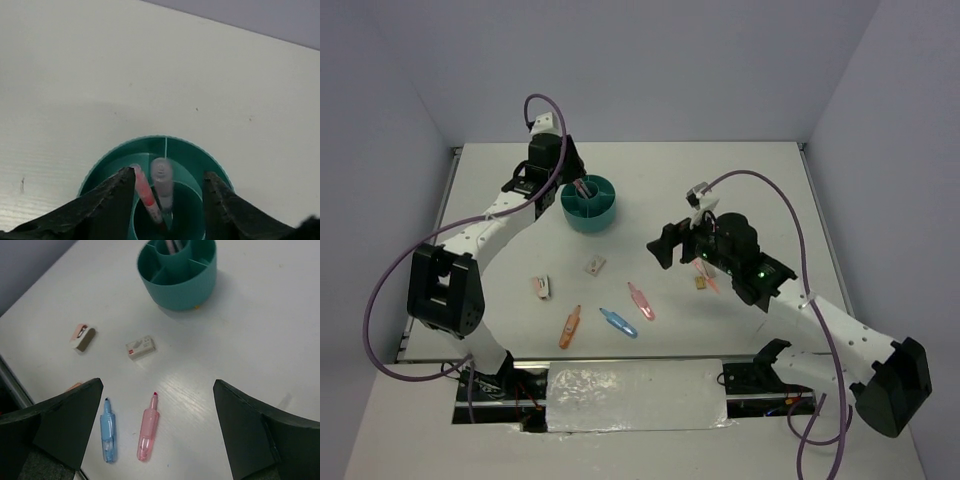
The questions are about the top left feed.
Question: Quick check: fingertips to the cup at (164,140), along the approach axis, how far? Reply in plain English.
Answer: Roughly 0.091 meters.

Question: Work out how far left or right the cup at (164,140) is from the claw. Reply in plain English.
Answer: Probably 0.007 meters left.

